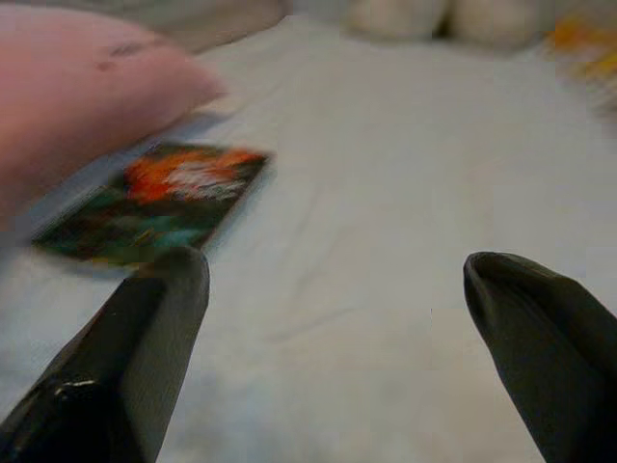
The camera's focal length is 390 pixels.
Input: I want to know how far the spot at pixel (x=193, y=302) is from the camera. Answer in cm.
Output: 9.0
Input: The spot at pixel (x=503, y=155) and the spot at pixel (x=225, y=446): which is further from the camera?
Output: spot at pixel (x=503, y=155)
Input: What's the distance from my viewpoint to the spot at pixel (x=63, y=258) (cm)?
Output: 31.1
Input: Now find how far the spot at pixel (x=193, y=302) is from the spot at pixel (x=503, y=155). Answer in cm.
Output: 47.7
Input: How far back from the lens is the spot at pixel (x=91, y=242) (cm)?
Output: 31.7
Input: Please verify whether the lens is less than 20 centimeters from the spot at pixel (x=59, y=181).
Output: Nope
